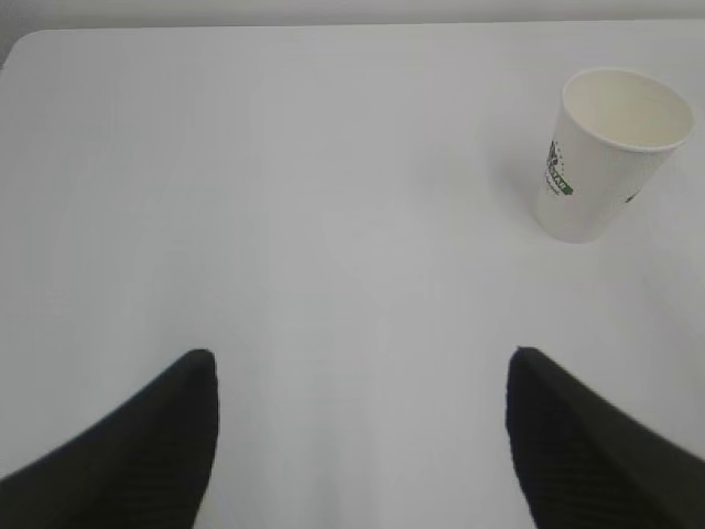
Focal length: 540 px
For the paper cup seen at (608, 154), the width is 8.2cm.
